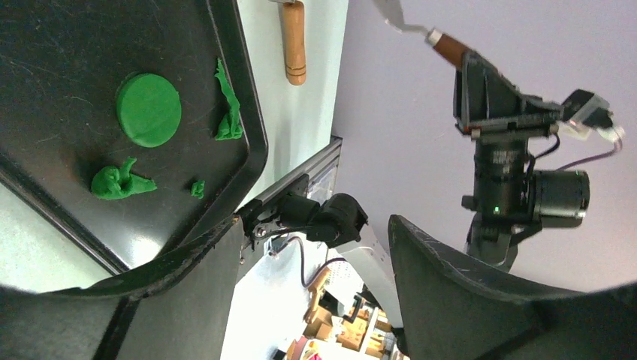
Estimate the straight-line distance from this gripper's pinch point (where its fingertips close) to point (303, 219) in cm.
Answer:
41.1

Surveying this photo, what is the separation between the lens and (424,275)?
0.10 meters

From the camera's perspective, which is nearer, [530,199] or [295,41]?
[530,199]

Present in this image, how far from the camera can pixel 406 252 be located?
0.12 metres

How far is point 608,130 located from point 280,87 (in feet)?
1.35

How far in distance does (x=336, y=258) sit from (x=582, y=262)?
627 mm

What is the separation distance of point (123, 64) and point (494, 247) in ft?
1.48

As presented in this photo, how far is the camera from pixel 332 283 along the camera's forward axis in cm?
111.5

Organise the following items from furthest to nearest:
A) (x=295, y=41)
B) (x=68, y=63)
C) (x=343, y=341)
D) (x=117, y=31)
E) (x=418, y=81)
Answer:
(x=343, y=341) → (x=418, y=81) → (x=295, y=41) → (x=117, y=31) → (x=68, y=63)

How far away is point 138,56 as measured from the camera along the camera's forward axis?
259mm

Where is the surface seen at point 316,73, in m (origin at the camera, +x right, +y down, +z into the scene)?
(-0.008, -0.198, 0.592)

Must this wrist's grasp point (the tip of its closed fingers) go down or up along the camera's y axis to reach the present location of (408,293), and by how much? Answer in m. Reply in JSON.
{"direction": "down", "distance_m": 0.023}

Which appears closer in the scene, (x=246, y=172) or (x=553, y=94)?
(x=246, y=172)

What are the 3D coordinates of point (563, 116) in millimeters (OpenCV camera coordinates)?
(286, -76, 376)

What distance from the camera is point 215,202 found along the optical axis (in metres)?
0.41

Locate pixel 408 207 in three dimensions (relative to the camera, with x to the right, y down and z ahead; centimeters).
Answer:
(22.9, 7.0, 84.5)

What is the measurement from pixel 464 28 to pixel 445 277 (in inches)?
27.48

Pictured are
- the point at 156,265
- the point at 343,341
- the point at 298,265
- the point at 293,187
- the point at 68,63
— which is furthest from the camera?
the point at 343,341

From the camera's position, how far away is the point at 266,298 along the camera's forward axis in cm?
66.8

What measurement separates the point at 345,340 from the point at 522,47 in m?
4.09

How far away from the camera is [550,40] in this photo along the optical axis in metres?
0.59

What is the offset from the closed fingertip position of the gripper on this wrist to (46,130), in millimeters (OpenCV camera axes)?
(-180, -51, 63)

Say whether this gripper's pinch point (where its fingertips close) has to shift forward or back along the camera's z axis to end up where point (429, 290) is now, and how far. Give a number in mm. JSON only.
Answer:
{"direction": "back", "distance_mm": 56}

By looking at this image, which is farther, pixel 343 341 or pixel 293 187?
pixel 343 341

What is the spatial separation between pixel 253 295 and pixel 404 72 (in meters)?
0.57

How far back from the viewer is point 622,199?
647mm

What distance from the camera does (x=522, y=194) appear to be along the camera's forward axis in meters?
0.39
